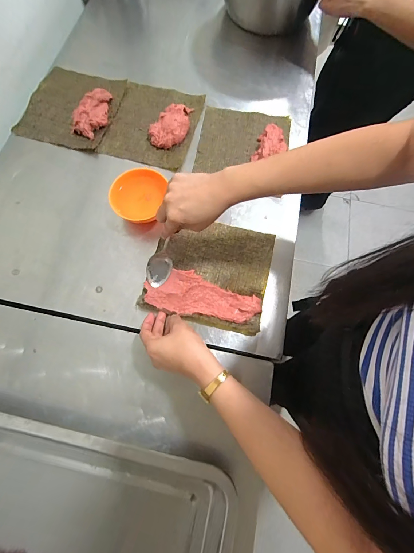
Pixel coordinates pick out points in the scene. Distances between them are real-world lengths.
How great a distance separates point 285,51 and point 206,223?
23.50 inches

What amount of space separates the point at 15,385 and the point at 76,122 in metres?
0.489

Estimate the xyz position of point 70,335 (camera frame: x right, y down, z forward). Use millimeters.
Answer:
(-221, 92, 482)

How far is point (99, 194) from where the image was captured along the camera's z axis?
552mm

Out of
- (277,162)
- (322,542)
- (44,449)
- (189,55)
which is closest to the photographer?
(322,542)

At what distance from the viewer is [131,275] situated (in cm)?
49.8

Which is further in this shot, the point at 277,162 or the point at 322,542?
the point at 277,162

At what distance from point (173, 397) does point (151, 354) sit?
9.9 cm

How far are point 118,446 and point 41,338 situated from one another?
0.215 metres

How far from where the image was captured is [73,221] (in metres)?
0.529

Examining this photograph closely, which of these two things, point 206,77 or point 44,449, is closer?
point 44,449

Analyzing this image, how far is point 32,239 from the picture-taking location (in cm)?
51.2

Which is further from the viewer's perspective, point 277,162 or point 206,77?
point 206,77

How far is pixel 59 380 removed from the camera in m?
0.473

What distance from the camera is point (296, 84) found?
0.625m

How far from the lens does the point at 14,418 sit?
393 millimetres

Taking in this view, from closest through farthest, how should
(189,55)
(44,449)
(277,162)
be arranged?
(277,162) < (44,449) < (189,55)

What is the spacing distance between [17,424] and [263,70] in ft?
2.674

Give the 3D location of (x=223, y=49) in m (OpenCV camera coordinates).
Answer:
(0.042, -0.563, 0.666)

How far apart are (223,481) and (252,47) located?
34.47 inches

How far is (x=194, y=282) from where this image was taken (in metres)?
0.473

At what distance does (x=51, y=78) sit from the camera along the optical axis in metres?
0.613

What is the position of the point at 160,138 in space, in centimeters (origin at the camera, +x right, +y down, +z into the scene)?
(-9.3, -28.2, 56.2)
